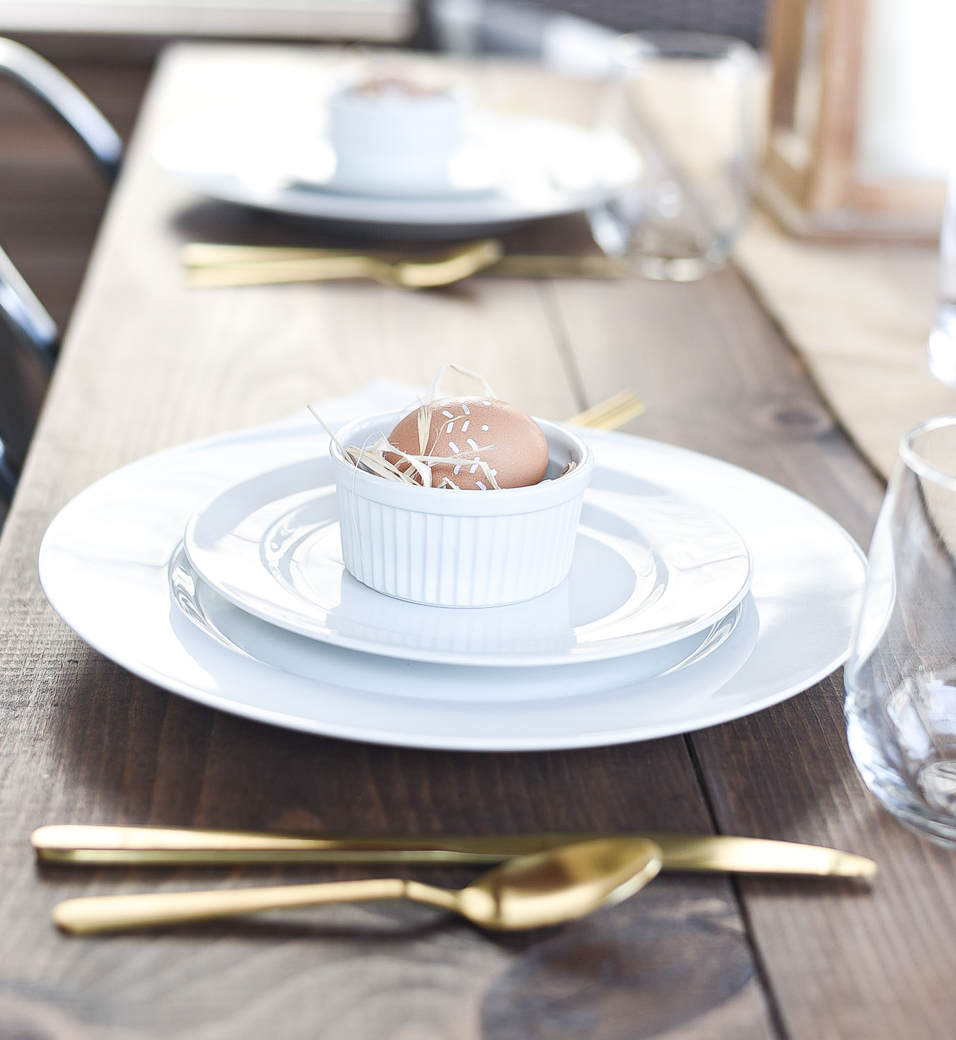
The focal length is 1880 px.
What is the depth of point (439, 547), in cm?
61.0
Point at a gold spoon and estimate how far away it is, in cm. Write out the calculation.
Pixel: (478, 901)
Edges: (53, 918), (657, 872)
Span in the image = √((657 - 53)² + (918 - 872)²) = 606 px
Physical span ≈ 16.5 cm
Distance from the camera = focal length × physical span / span in the image = 1880 × 16.5 / 606 = 51.2 cm
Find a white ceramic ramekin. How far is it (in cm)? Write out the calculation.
Pixel: (459, 526)
Edges: (340, 526), (575, 528)
Span in the image = √((575 - 340)² + (528 - 526)²) = 235 px
Physical span ≈ 7.7 cm
Distance from the camera = focal length × physical span / span in the image = 1880 × 7.7 / 235 = 61.6 cm
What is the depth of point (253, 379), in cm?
90.4
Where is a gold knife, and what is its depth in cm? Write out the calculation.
Pixel: (417, 849)
Edges: (30, 842), (873, 861)
Span in the image = √((873 - 30)² + (861 - 842)²) = 843 px
Physical span ≈ 23.8 cm
Distance from the camera = focal length × physical span / span in the image = 1880 × 23.8 / 843 = 53.1 cm
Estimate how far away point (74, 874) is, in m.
0.525
